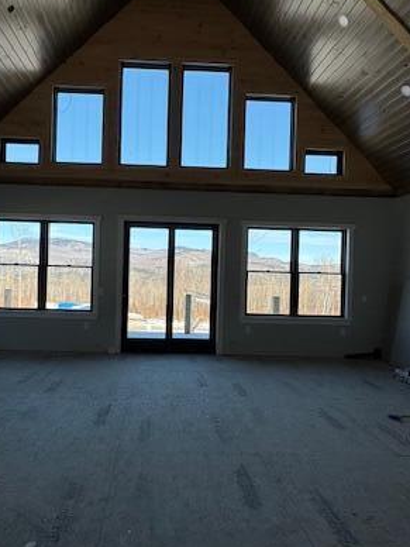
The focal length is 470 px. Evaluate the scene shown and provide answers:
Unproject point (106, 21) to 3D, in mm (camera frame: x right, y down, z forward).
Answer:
(-1615, -4085, 7552)

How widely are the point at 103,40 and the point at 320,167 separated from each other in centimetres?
417

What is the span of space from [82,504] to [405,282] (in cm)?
665

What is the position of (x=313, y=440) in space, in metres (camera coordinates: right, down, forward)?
(0.95, 1.49, 4.33)

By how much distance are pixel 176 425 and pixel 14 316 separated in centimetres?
436

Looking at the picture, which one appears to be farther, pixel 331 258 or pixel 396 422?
pixel 331 258

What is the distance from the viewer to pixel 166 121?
7892mm

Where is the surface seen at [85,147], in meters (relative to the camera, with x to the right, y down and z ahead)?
(-2.01, -2.10, 7.73)

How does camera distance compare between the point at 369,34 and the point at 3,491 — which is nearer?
the point at 3,491

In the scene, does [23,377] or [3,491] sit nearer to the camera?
[3,491]

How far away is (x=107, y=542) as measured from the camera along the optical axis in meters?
2.59

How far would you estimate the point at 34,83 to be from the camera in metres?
7.31

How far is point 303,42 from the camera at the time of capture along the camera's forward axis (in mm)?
6883

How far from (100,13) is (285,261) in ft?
16.4

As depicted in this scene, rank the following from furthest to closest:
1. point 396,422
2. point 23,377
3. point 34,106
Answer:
point 34,106, point 23,377, point 396,422

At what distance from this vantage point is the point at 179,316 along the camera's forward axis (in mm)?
8161

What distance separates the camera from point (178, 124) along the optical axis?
788cm

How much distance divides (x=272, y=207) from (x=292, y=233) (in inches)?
23.2

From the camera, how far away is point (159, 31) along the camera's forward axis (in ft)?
25.3

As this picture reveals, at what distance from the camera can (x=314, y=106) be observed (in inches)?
316

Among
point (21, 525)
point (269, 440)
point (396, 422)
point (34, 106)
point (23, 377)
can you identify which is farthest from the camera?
point (34, 106)

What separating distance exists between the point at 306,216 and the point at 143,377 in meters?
4.02

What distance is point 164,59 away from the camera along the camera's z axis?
7776 millimetres
